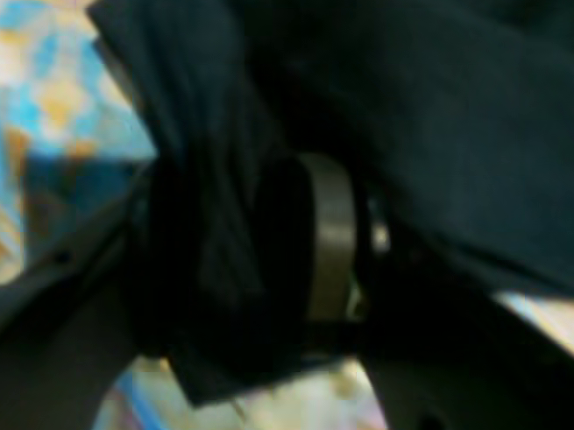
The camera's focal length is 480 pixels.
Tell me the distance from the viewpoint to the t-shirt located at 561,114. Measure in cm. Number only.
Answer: 12.3
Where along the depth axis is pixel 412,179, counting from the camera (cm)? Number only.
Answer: 12.0
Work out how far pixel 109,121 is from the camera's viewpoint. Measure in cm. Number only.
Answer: 11.5
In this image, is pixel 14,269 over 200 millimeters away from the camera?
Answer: Nope.
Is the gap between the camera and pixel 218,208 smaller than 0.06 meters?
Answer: Nope.
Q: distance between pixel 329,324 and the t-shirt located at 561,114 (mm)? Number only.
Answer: 82
